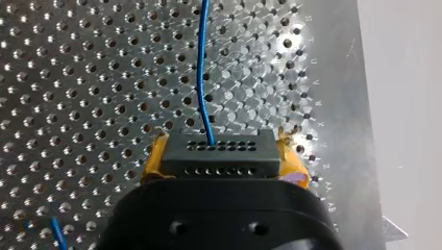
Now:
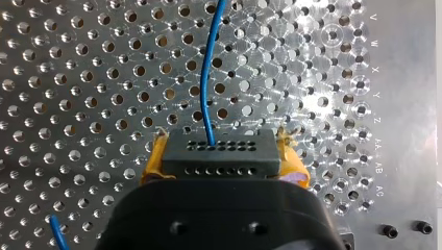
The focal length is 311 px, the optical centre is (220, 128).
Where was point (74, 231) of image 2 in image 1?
out of view
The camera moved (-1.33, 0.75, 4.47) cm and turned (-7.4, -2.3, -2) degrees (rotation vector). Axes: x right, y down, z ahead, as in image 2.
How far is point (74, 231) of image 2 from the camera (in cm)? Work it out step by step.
Match in image 1: out of view, so can't triangulate
Estimated depth ≈ 25.6 cm
